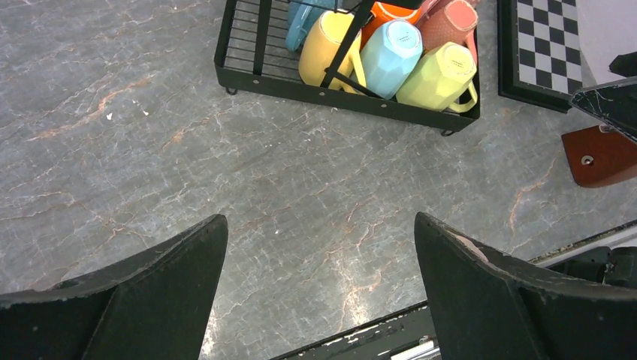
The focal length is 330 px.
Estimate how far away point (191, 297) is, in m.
0.109
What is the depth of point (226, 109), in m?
0.496
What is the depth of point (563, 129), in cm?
63.1
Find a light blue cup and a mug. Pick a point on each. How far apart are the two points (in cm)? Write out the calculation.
Light blue cup: pixel (392, 50), depth ≈ 42.2 cm
Mug: pixel (439, 82), depth ≈ 44.3 cm
Difference across the image ≈ 7.7 cm
Depth difference = 44.3 - 42.2 = 2.1 cm
Distance = sqrt(difference across the image^2 + depth difference^2) = sqrt(7.7^2 + 2.1^2) = 8.0 cm
